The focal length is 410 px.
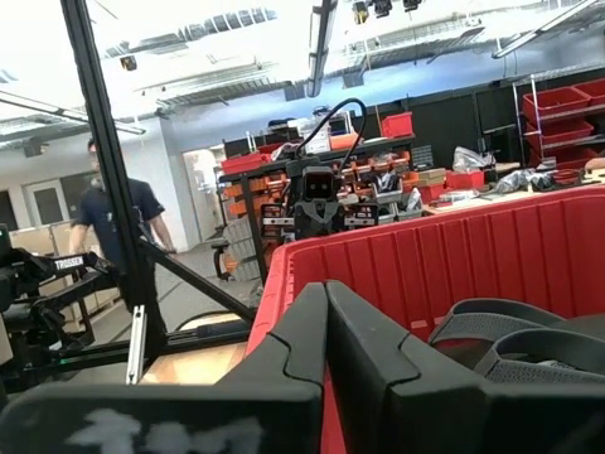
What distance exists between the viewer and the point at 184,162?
564.3 centimetres

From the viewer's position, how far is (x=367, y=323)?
78mm

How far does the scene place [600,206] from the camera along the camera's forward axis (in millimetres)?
522

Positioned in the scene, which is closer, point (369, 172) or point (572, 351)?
point (572, 351)

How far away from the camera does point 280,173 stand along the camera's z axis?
8.327 feet

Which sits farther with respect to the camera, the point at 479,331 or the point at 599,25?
the point at 599,25

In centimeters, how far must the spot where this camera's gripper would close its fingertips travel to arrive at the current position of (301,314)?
2.8

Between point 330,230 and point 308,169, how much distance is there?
0.361 feet

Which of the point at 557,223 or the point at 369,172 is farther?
the point at 369,172

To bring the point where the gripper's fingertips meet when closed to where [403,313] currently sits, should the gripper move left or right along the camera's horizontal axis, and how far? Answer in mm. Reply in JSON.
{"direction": "right", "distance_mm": 132}

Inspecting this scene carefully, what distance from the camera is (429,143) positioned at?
15.956 feet

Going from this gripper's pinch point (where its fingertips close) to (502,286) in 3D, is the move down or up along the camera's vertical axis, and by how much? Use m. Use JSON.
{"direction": "down", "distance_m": 0.061}

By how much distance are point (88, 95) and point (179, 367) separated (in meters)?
0.52

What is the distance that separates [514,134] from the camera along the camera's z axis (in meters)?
4.82

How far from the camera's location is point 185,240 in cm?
559.4

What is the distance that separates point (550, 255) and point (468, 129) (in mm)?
4766

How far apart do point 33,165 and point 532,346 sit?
590.3 cm

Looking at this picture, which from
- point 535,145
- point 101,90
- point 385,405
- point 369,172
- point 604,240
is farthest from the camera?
point 535,145

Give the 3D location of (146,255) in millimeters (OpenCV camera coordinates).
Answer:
(-299, 54, 765)

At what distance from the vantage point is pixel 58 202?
496.9 cm

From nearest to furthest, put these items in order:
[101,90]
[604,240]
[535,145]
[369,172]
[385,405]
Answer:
[385,405]
[604,240]
[101,90]
[369,172]
[535,145]

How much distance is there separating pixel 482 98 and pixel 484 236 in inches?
194.92

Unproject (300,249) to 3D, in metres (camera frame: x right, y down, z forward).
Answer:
(-0.004, 0.030, 0.548)

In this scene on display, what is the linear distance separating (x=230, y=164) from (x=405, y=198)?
1.17m

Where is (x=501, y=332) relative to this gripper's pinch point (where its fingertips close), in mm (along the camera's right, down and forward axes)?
(176, 77, 270)

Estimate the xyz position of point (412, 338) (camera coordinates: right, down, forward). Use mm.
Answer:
(19, 20, 72)

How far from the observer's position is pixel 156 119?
5587 millimetres
